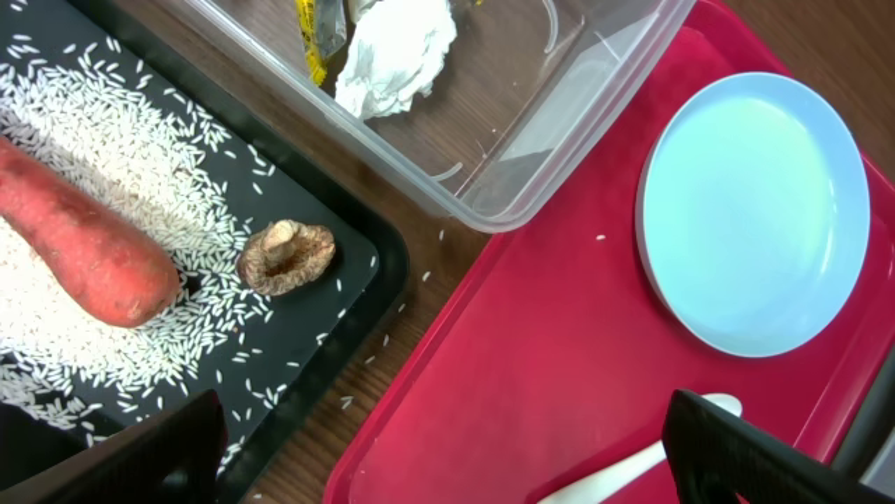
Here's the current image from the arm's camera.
Is the target, the pale blue plate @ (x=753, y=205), left or right of where the fingers are? Tell me briefly.
Should be right.

Quick one: lateral offset from the jaws to the carrot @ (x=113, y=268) (cm)? Round it. Tell me briefly.
Looks like 14 centimetres left.

If I'm looking through this camera, how far away is the pale blue plate (cm)? Round it. Tell me briefly.
The camera is 31 centimetres from the pale blue plate.

Is the gripper to the left of the black tray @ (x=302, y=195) in the image? Answer yes or no.
no

What is the projected distance from the fingertips to the carrot along the approach direction (cm)? Round it. Tell me briefly.
I'd say 9 centimetres.

